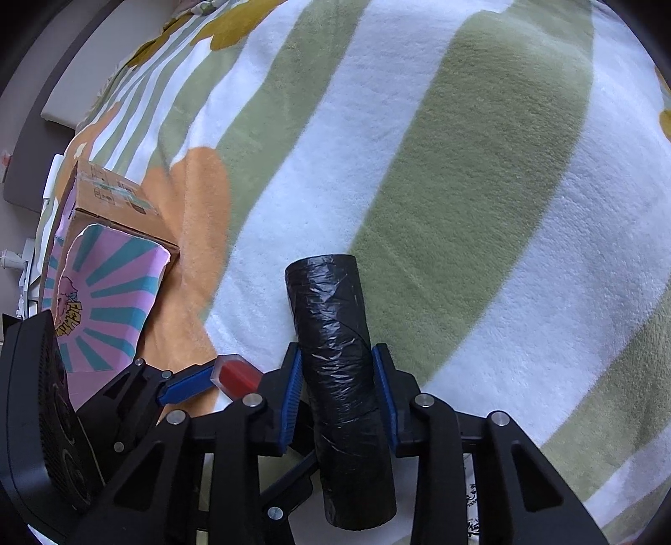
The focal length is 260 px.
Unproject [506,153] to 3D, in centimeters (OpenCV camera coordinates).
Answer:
(6.7, -5.1, 7.4)

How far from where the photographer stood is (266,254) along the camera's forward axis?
138 mm

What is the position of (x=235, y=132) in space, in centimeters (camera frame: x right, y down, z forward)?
(-7.2, -11.0, 15.2)

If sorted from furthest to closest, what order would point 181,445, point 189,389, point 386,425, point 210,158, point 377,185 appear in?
1. point 210,158
2. point 189,389
3. point 377,185
4. point 386,425
5. point 181,445

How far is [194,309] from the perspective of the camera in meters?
0.162

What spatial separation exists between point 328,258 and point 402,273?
32 millimetres

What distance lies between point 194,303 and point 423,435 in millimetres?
163

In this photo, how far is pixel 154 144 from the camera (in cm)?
20.9

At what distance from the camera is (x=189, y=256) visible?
165mm

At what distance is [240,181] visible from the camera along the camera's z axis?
148 mm

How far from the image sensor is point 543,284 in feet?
0.239

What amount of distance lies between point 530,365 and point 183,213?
24.0cm

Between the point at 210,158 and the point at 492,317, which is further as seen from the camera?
the point at 210,158

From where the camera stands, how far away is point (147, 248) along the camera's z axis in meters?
0.152

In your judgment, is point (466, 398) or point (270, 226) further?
point (270, 226)

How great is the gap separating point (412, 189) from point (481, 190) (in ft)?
0.097

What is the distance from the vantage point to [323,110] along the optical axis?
0.397 feet
